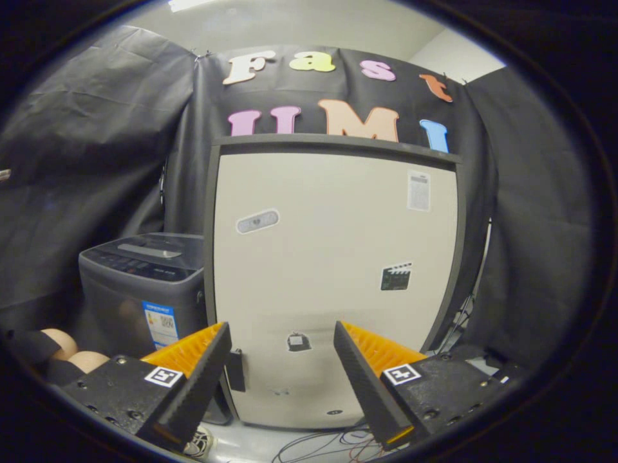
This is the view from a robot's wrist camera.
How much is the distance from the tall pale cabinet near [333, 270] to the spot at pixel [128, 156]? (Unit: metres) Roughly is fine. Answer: 0.76 metres
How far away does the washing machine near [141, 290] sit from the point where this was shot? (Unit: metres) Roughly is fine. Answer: 0.20 metres
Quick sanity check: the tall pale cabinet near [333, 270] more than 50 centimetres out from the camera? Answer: no
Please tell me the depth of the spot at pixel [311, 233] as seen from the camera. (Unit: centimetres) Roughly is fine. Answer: 19 centimetres
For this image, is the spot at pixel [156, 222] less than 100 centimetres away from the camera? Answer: yes
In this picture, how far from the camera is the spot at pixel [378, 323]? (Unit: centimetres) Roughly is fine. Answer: 20 centimetres
